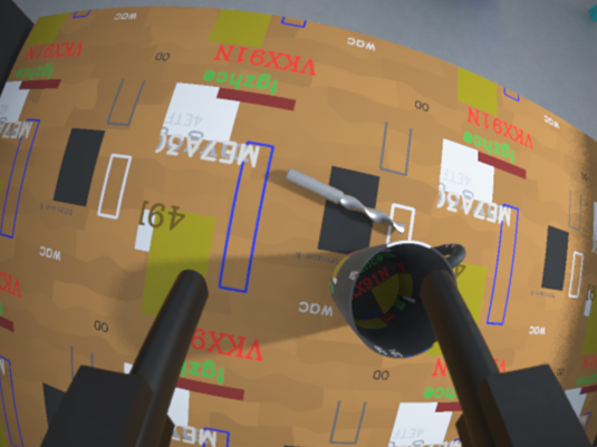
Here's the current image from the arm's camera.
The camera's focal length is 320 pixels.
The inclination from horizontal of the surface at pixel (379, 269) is 0°.
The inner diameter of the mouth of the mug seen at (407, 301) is 3.0 inches.
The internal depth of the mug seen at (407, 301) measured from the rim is 3.8 inches.
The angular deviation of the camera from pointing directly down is 7°.
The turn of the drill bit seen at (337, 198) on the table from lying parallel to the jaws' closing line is 24°.
